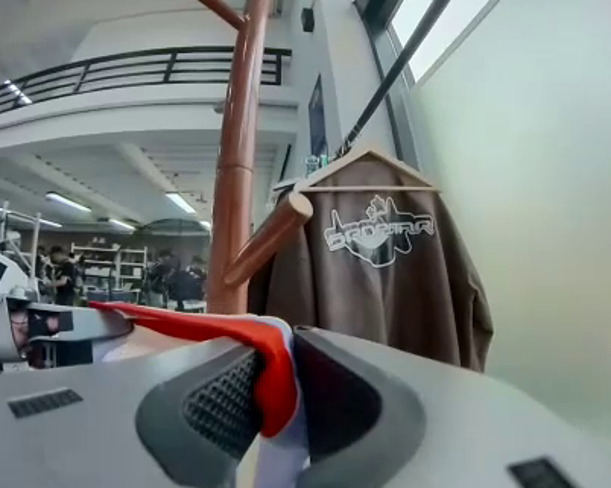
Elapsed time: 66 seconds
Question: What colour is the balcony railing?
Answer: The balcony railing is black.

Question: Using depth, how far is the brown jacket at column 389, row 260 from pixel column 474, row 129? Tell me briefly.
Answer: 23.1 in

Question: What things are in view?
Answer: There is a wooden coat stand, a jacket on a hanger, a red cloth held in a gripper, shelves, people in the background and a balcony railing.

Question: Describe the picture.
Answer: A gripper holds a piece of fabric near a wooden stand and a hanging garment, inside a large room with a balcony and people in the background.

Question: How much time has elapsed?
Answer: 66 seconds

